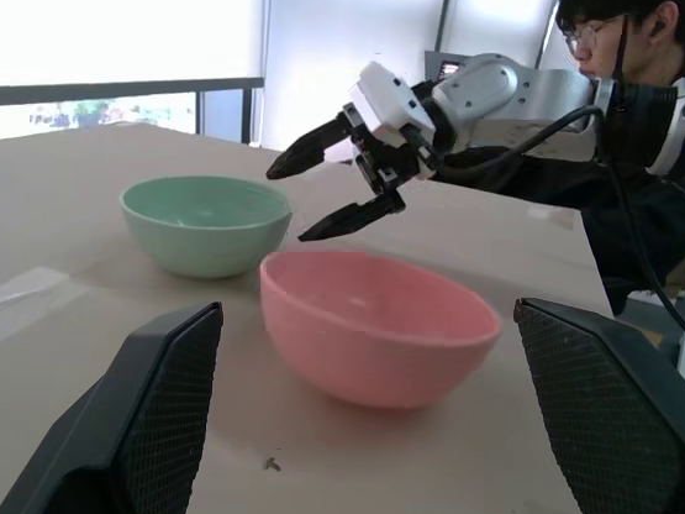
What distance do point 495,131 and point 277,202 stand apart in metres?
0.186

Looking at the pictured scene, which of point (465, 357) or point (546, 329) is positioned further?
point (465, 357)

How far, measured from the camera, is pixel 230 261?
0.362 meters

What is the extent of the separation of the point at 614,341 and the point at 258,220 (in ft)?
1.252

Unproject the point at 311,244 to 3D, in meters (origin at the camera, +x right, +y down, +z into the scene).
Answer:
(-0.031, -0.012, 0.484)

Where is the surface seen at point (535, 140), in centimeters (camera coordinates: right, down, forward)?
(13.8, -8.4, 35.7)

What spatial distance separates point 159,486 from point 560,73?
38.2 centimetres

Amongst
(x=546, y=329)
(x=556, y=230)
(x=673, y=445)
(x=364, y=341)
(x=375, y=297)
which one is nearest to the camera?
(x=673, y=445)

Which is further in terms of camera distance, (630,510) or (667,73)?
(667,73)

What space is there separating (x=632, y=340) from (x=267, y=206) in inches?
14.93

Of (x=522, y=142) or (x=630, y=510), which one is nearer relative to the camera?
(x=630, y=510)

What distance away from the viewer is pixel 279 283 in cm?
30.9

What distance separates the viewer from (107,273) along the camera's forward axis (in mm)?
380

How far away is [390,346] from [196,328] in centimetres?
14.6

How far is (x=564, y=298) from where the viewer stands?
0.460 m

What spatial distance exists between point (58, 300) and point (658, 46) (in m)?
1.041

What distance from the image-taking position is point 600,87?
0.361 metres

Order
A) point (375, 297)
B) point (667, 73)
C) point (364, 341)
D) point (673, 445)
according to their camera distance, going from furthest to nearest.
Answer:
point (667, 73) > point (375, 297) > point (364, 341) > point (673, 445)

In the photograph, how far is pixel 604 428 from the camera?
7.2 centimetres

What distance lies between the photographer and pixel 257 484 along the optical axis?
8.58 inches

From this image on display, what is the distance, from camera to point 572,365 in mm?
82

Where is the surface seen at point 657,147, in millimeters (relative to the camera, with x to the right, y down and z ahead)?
(223, -77, 352)

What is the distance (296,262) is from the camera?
32.9 centimetres
